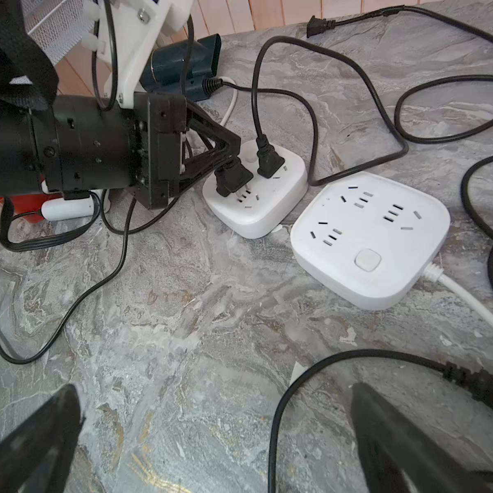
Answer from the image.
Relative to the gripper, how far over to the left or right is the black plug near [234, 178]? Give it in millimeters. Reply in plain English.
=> The left/right displacement of the black plug near [234, 178] relative to the tool tip is 15 mm to the right.
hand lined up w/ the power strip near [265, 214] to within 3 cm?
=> no
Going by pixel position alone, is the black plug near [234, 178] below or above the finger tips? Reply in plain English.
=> In the frame, the black plug near [234, 178] is above the finger tips.
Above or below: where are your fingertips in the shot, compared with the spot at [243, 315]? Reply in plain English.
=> In the shot, the fingertips are below the spot at [243, 315].
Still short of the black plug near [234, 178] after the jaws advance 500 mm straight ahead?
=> no
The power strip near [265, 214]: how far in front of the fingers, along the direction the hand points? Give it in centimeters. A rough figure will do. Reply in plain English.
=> The along-axis distance from the fingertips to the power strip near [265, 214] works out to 19 cm.
